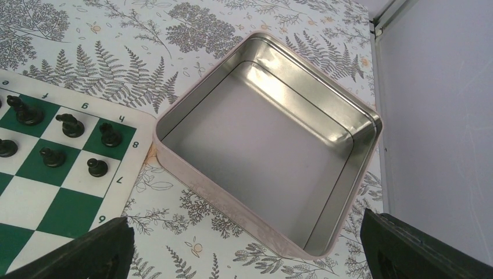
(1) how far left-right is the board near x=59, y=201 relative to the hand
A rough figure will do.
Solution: 0.17 m to the left.
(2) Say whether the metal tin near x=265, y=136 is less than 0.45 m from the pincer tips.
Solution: Yes.
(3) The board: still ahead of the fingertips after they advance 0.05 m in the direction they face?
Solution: Yes.
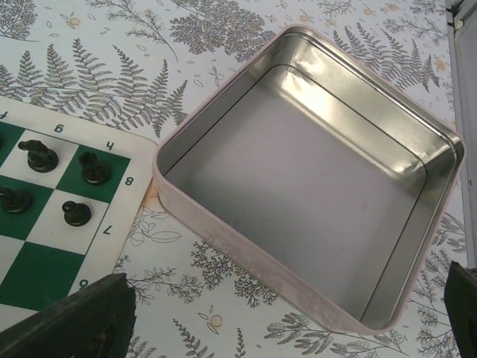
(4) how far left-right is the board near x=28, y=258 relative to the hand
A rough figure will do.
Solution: 0.17 m to the left.
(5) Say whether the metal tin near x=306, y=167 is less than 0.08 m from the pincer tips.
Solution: No.
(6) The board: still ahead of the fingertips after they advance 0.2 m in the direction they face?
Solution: No.
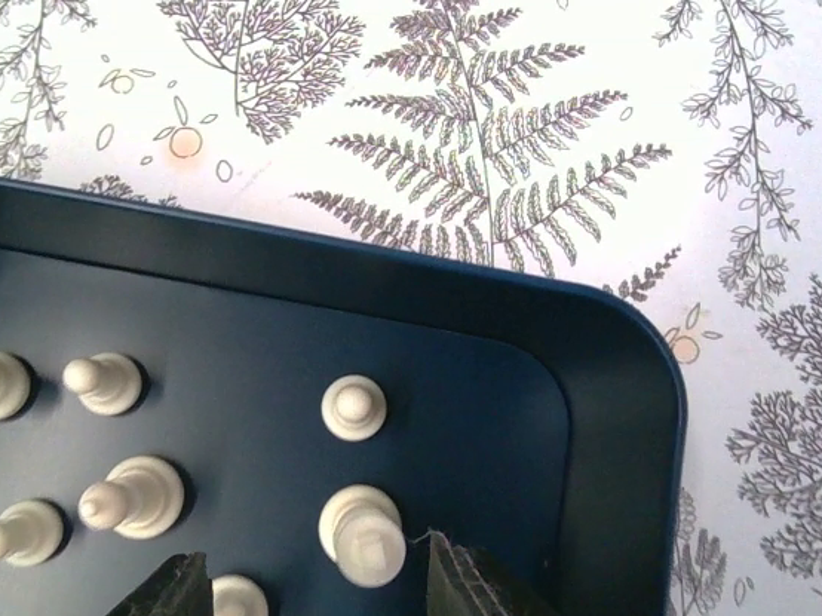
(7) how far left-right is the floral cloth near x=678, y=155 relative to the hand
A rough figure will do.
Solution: 0.09 m to the right.
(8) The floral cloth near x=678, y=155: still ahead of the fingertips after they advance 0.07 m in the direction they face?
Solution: Yes.
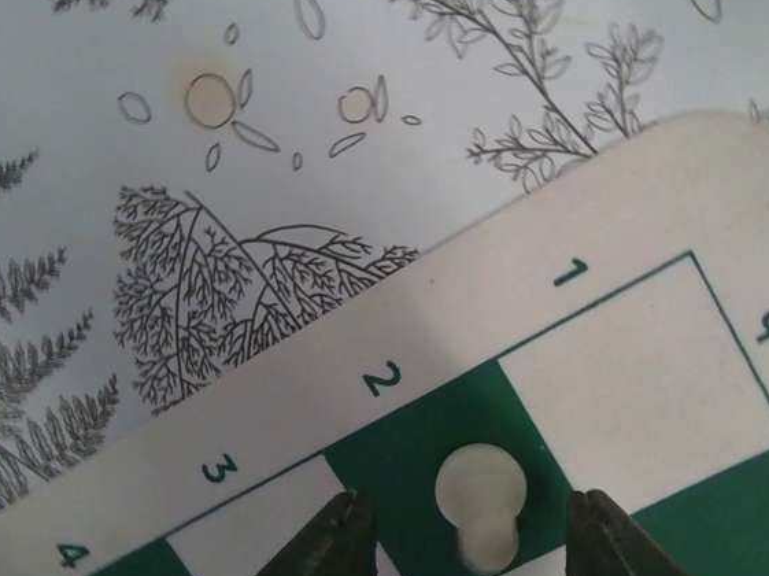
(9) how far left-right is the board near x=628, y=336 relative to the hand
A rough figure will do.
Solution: 0.03 m to the right.
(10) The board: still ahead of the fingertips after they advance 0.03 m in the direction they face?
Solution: No.
